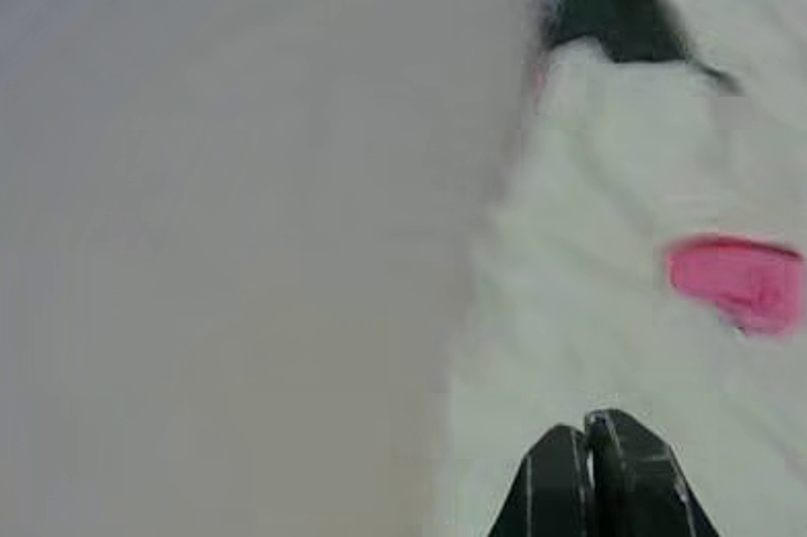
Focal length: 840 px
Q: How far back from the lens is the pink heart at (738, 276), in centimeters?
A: 39.6 cm.
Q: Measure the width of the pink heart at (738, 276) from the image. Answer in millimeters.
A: 67 mm.
